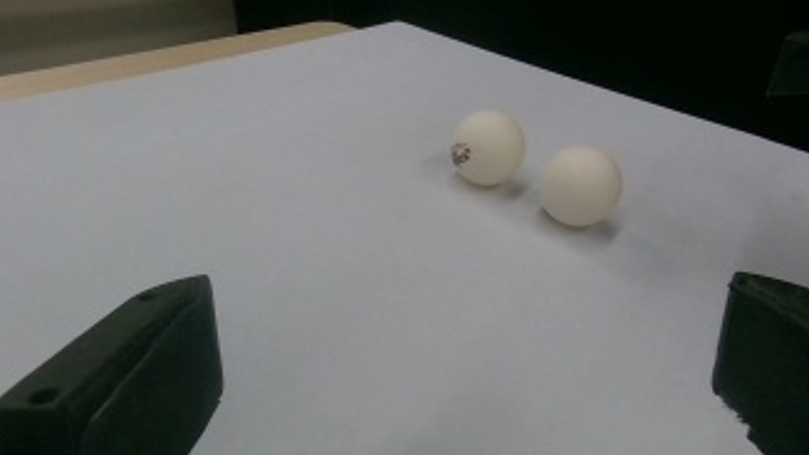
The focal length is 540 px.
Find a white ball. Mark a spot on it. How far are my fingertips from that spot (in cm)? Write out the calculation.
Where the fingertips would meet: pixel (459, 298), depth ≈ 11.4 cm
White ball: pixel (488, 152), depth ≈ 27.3 cm
Ahead = object depth - fingertip depth = 27.3 - 11.4 = 15.9 cm
Right of the fingertips ≈ 2.8 cm
Down from the fingertips ≈ -6.4 cm
Distance = √(ahead² + right² + down²) = √(15.9² + 2.8² + (-6.4)²) = 17.4 cm
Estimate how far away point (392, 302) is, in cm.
21.6
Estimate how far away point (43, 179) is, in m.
0.256
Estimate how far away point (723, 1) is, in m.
0.666
